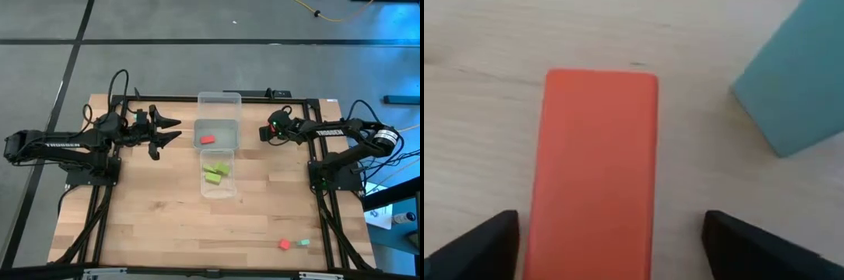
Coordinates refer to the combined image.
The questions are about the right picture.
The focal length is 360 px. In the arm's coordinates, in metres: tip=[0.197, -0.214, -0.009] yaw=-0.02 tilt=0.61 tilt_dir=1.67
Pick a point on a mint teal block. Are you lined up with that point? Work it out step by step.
Mint teal block: at (835, 57)
Spot straight below the gripper: (617, 226)
Error right in the picture ~ 0.048 m
Error up in the picture ~ 0.034 m
Picture right, in the arm's axes = (cos(yaw), sin(yaw)) = (cos(-0.02), sin(-0.02)) = (1.000, -0.020)
Picture up, in the arm's axes = (-sin(yaw), cos(yaw)) = (0.020, 1.000)
Move = error right * picture right + error up * picture up = 0.048 * (1.000, -0.020) + 0.034 * (0.020, 1.000) = (0.049, 0.033) m
Target = tip + move = (0.197, -0.214) + (0.049, 0.033) = (0.246, -0.181) m
Distance to move = sqrt(0.049**2 + 0.033**2) = 0.059 m
Lined up (within 0.02 m)? 0.059 >= 0.02, so no
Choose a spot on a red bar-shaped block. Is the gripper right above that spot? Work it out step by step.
Red bar-shaped block: at (589, 191)
Spot straight below the gripper: (617, 226)
Error right in the picture ~ -0.007 m
Error up in the picture ~ 0.007 m
Picture right, in the arm's axes = (cos(yaw), sin(yaw)) = (cos(-0.02), sin(-0.02)) = (1.000, -0.020)
Picture up, in the arm's axes = (-sin(yaw), cos(yaw)) = (0.020, 1.000)
Move = error right * picture right + error up * picture up = -0.007 * (1.000, -0.020) + 0.007 * (0.020, 1.000) = (-0.007, 0.007) m
Target = tip + move = (0.197, -0.214) + (-0.007, 0.007) = (0.190, -0.207) m
Distance to move = sqrt((-0.007)**2 + 0.007**2) = 0.010 m
Lined up (within 0.02 m)? 0.010 < 0.02, so yes
